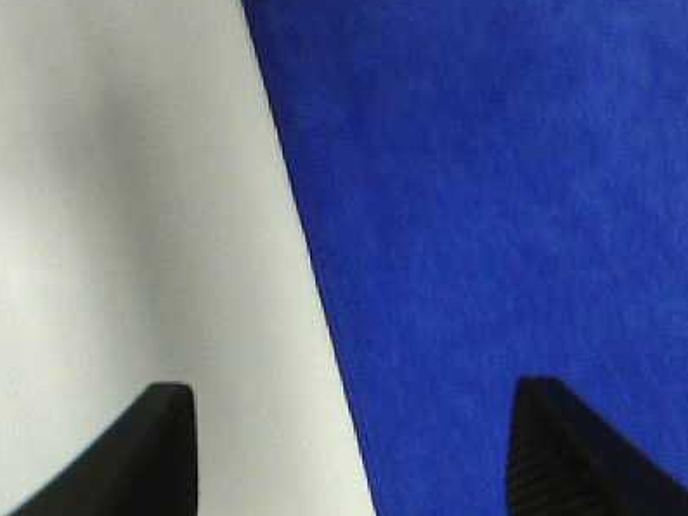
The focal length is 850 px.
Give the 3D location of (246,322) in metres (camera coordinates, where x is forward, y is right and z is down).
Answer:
(0.254, -0.029, 0.019)

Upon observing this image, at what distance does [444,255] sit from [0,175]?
0.13m

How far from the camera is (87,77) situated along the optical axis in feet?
0.74

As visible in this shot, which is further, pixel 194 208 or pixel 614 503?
pixel 194 208

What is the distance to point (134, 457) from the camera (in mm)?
95

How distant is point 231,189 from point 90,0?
0.06 metres

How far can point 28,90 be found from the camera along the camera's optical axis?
0.731 ft

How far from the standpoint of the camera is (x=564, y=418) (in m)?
0.10

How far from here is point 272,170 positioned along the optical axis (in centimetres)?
24.2

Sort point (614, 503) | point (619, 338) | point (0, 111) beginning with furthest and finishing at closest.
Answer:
point (619, 338), point (0, 111), point (614, 503)

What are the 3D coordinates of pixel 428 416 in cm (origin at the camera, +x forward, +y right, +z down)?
(27.5, 2.7, 5.0)

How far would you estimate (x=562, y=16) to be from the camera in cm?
24.6

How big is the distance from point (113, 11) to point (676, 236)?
0.18m

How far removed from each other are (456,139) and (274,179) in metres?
0.06

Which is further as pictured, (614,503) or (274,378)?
(274,378)

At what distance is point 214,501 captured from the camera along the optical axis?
26.9 cm

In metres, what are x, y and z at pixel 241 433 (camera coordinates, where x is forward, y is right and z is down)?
(0.264, -0.031, 0.053)

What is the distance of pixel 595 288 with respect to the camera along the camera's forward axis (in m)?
0.27

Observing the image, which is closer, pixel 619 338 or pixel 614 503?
pixel 614 503

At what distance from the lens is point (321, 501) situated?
277 millimetres

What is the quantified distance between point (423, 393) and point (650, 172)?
0.10 m

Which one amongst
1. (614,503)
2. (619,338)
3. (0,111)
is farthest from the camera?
(619,338)
